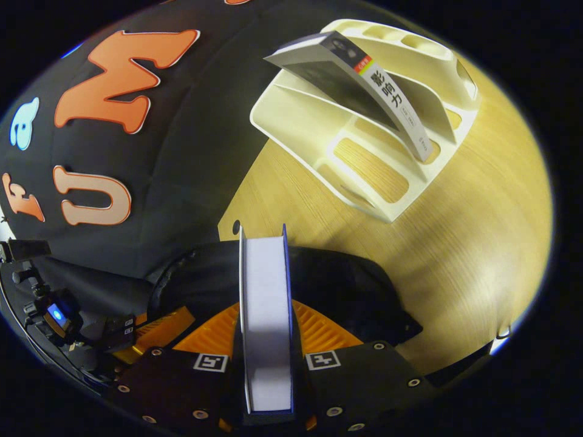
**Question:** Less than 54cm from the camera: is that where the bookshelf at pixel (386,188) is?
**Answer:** Yep

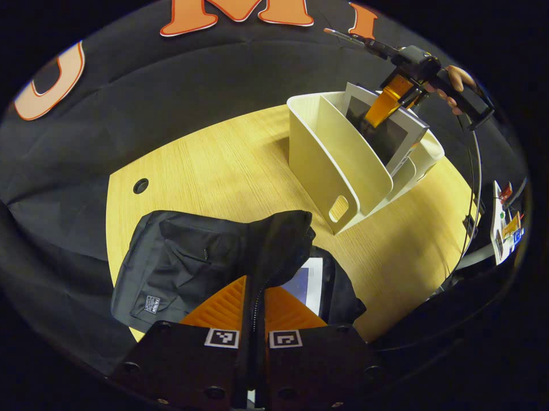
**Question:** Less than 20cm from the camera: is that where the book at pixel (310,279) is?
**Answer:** Nope

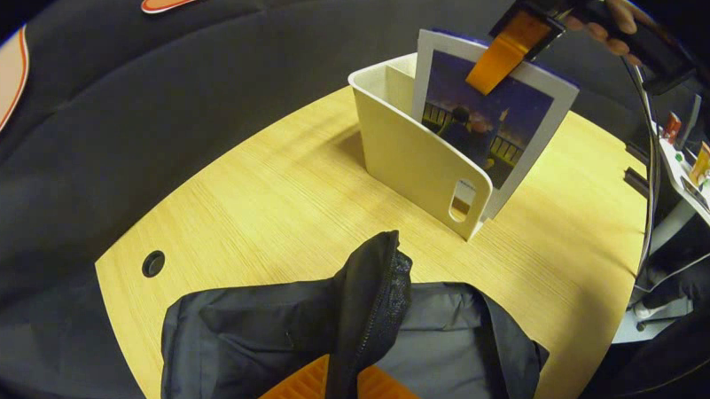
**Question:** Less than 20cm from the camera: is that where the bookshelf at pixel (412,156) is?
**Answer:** Nope

